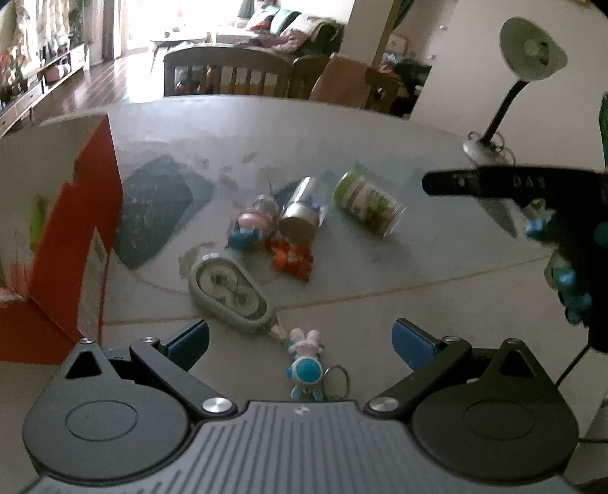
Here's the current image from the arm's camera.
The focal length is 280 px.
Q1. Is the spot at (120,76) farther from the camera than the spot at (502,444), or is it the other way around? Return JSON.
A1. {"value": "spot at (120,76)"}

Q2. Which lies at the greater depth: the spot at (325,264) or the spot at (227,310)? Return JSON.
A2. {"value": "spot at (325,264)"}

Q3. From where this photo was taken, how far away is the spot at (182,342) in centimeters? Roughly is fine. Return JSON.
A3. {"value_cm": 11}

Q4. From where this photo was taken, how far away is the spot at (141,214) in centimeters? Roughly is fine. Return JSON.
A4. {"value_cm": 28}

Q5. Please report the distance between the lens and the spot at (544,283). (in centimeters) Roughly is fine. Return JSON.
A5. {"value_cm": 37}

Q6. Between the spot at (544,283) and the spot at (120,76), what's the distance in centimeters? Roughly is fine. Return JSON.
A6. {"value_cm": 405}

